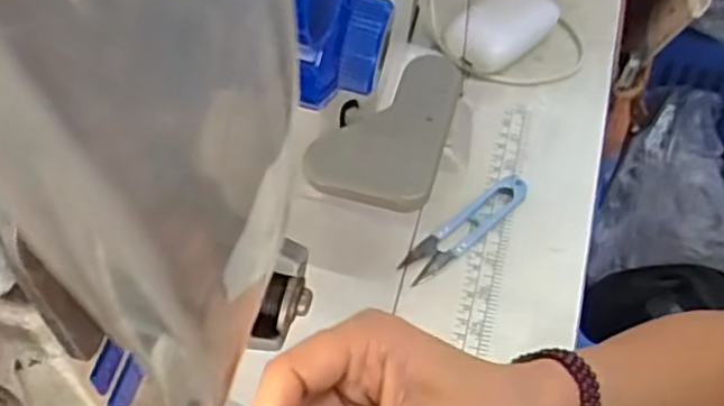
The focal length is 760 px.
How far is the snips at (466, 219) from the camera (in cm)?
49.5
